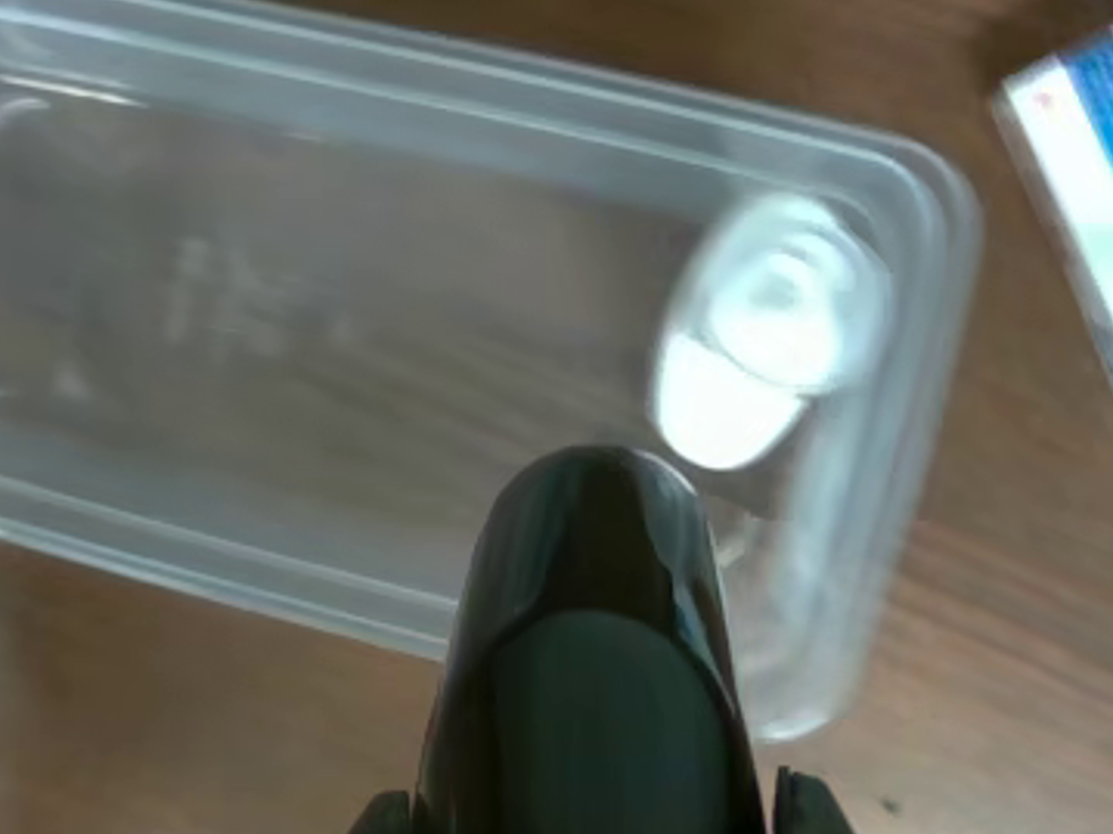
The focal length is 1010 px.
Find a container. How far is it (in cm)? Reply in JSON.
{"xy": [150, 271], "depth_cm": 33.8}
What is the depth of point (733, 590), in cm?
32.0
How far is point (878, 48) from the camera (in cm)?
29.9
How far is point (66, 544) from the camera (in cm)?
35.2
